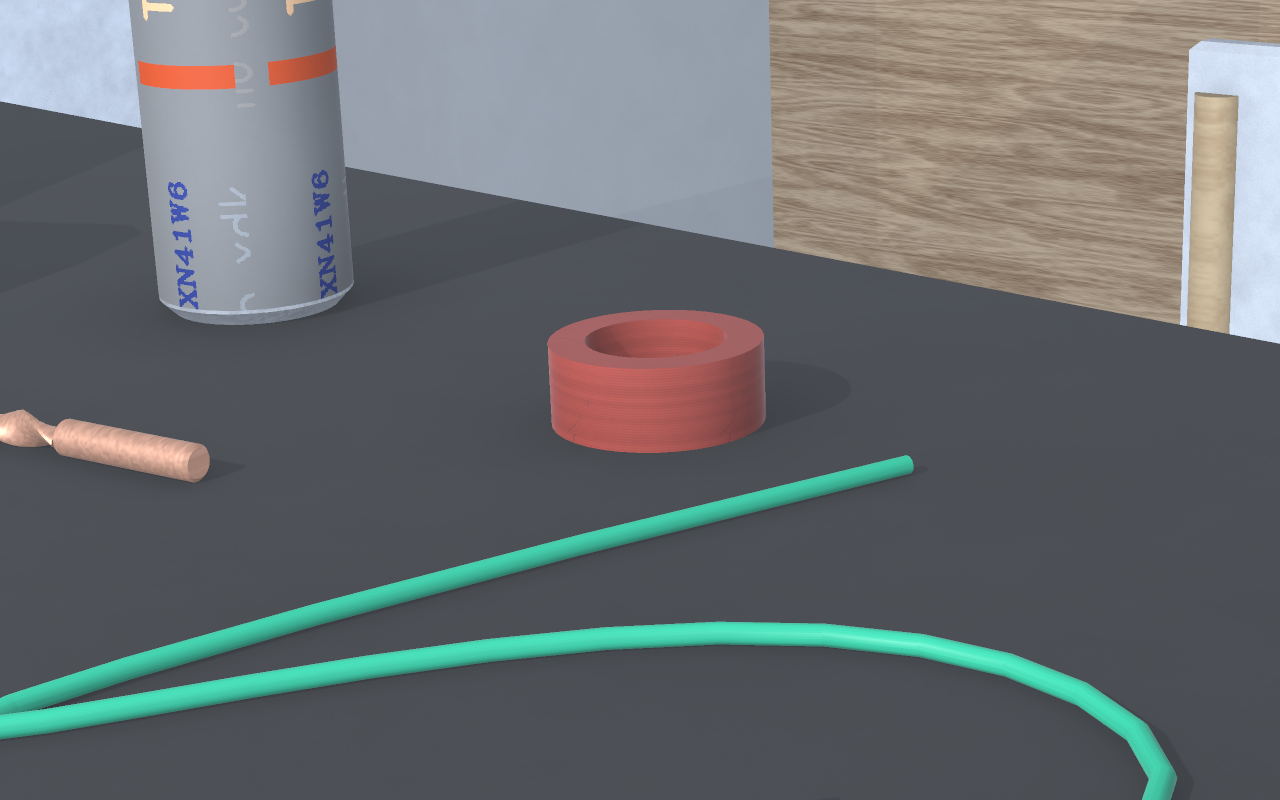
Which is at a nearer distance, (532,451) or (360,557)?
(360,557)

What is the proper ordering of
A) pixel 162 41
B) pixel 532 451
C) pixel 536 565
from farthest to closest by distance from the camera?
pixel 162 41
pixel 532 451
pixel 536 565

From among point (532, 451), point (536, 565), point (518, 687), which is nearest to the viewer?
point (518, 687)

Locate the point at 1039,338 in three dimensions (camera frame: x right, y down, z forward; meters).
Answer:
(0.099, -0.015, 0.573)

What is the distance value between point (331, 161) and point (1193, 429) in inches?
9.55

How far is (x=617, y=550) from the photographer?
1.455ft

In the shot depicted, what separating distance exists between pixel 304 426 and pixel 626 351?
0.249 feet

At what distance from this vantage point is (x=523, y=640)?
1.292ft

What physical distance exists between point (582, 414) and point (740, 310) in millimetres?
116

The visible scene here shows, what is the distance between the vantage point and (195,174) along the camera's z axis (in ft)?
1.968

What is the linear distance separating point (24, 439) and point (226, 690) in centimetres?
15.9

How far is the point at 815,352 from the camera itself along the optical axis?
569 millimetres

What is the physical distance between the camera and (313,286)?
61.5 centimetres

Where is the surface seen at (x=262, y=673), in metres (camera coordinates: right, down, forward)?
(-0.063, 0.046, 0.384)

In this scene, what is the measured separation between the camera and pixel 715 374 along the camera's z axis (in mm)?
497

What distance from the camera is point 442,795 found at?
0.348m

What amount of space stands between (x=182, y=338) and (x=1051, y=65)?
10.836 ft

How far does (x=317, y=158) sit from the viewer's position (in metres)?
0.609

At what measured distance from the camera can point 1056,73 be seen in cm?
376.3

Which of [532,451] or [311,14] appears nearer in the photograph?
[532,451]

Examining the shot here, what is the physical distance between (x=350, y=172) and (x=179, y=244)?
0.202m

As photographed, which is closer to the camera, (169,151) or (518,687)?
(518,687)

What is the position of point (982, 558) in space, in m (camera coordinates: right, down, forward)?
(0.064, 0.030, 0.432)
